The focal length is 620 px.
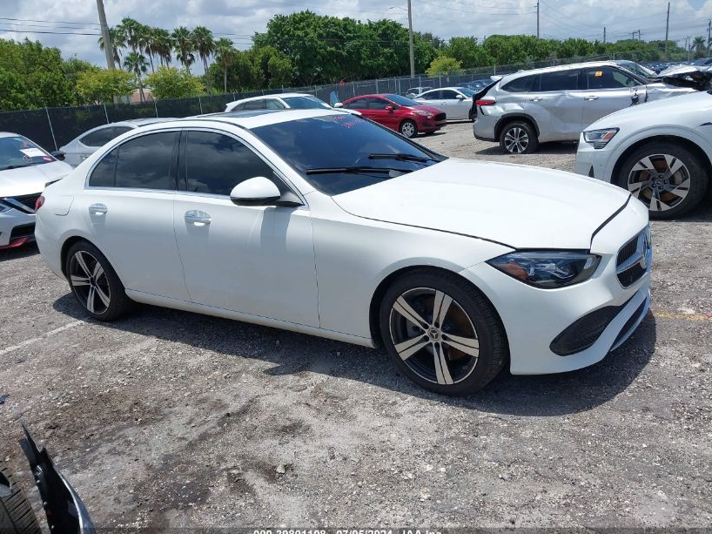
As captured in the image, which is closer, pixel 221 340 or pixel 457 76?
pixel 221 340

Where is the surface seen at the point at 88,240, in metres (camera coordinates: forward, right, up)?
(5.07, -2.19, 0.21)

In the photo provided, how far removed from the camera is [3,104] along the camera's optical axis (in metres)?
33.3

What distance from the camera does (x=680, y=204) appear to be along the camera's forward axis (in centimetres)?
646

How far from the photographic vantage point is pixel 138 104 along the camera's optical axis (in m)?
27.0

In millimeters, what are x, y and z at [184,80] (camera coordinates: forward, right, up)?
(46718, -12945, 14024)

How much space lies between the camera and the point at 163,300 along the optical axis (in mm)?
4727

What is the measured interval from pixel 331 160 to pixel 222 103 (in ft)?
92.6

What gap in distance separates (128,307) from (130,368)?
0.94 m

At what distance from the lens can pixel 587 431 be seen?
3113 millimetres

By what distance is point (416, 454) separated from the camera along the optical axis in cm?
308

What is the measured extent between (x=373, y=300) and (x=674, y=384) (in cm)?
173

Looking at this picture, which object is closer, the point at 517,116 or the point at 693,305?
the point at 693,305

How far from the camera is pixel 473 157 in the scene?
13.2 metres

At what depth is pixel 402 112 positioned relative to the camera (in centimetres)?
2037

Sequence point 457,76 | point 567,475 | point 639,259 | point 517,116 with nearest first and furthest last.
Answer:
point 567,475
point 639,259
point 517,116
point 457,76

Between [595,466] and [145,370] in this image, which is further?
[145,370]

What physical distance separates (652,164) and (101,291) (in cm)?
547

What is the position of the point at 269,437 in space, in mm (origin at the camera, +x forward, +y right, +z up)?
(3345, -467, -919)

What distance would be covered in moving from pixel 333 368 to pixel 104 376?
162 cm

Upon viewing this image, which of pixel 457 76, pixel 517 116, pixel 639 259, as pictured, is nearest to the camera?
pixel 639 259

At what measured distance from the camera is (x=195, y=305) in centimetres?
452

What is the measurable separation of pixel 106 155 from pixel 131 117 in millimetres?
23313
